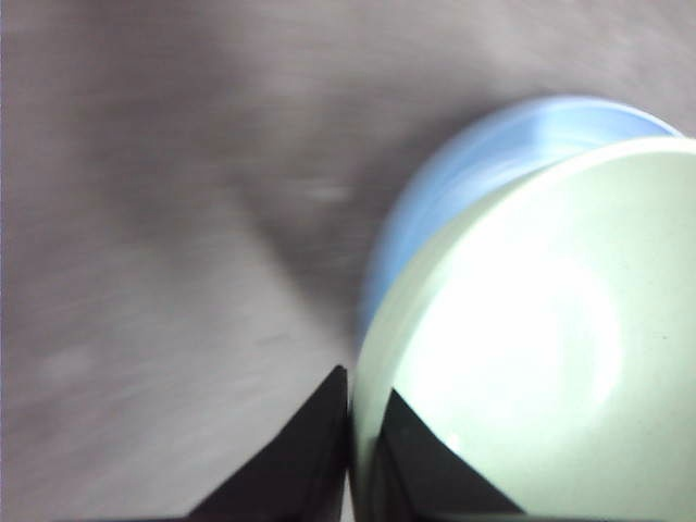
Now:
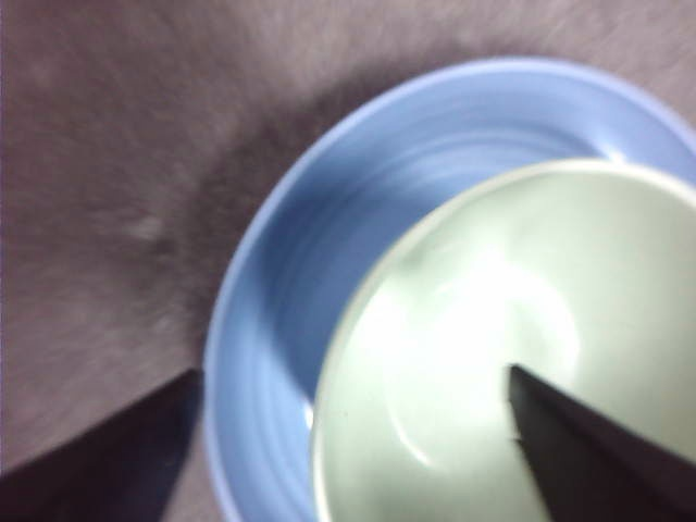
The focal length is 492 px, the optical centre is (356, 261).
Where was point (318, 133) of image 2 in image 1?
[449, 139]
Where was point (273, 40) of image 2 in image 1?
[425, 74]
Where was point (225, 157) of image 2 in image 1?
[386, 150]
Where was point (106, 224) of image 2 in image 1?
[303, 189]
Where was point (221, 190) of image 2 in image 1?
[381, 173]
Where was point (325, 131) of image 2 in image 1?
[455, 137]
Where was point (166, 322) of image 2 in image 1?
[335, 263]
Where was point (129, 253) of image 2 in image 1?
[316, 211]
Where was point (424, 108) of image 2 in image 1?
[532, 124]
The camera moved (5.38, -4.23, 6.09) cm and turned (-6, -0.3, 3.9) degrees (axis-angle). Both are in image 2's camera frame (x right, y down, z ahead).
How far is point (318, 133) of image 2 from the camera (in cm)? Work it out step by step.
Same point in image 1: (449, 139)
Lens distortion: small
Corrected for the turn = (449, 139) rotated by (6, 0.3, -3.9) degrees = (444, 76)
Shift in x = 444 - 318 = 126 px
Pixels from centre = 444 - 356 = 88 px
Depth = (focal length * move right - pixels from centre * move ahead) / shift = (492 * 5.38 - 88 * 6.09) / 126 = (2646.96 - 535.92) / 126 = 2111.04 / 126 = 16.8 cm
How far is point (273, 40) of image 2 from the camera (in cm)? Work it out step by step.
Same point in image 1: (425, 74)
Lens distortion: small
Corrected for the turn = (425, 74) rotated by (6, 0.3, -3.9) degrees = (416, 8)
Shift in x = 416 - 273 = 143 px
Pixels from centre = 416 - 356 = 60 px
Depth = (focal length * move right - pixels from centre * move ahead) / shift = (492 * 5.38 - 60 * 6.09) / 143 = (2646.96 - 365.4) / 143 = 2281.56 / 143 = 16.0 cm
